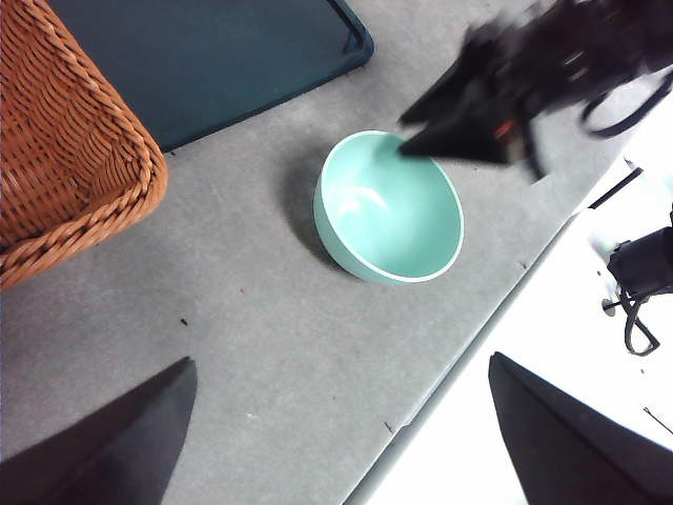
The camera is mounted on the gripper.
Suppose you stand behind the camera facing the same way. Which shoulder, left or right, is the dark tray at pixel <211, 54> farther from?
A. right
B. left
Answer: A
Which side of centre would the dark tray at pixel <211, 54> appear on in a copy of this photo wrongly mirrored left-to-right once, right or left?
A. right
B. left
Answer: A
